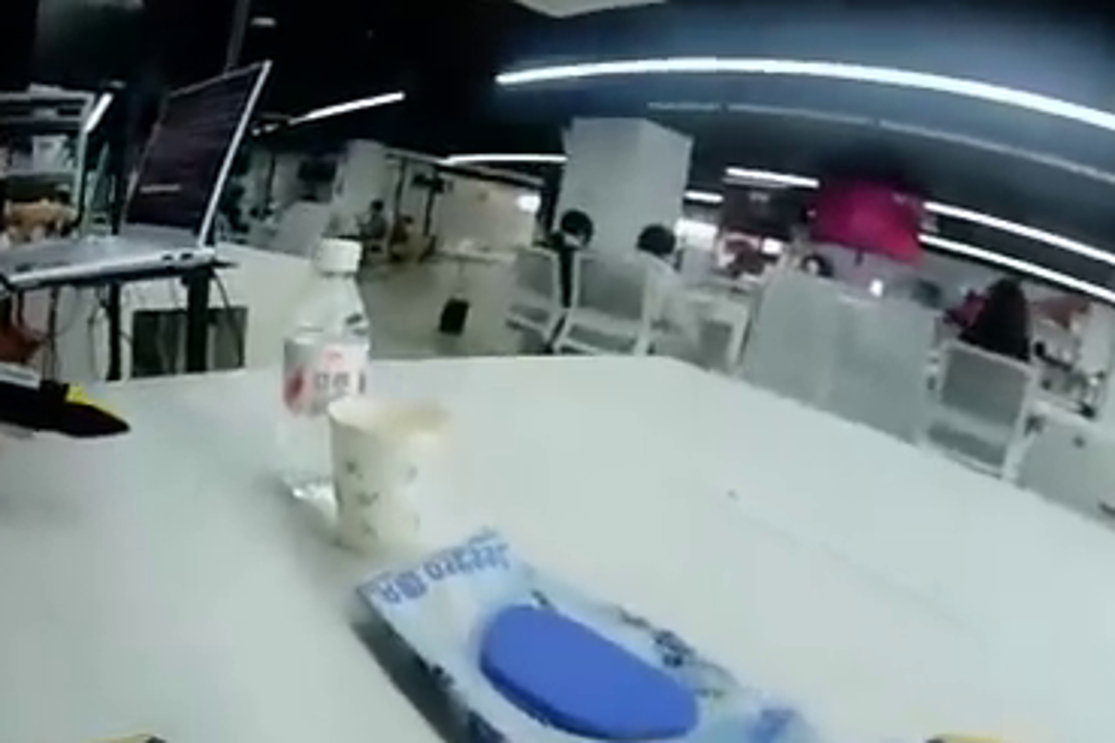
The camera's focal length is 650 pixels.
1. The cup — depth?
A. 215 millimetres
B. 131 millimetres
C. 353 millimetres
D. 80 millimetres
C
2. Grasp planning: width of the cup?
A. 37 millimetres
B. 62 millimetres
B
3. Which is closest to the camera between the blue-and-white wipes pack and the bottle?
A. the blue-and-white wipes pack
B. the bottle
A
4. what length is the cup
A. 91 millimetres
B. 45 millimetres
A
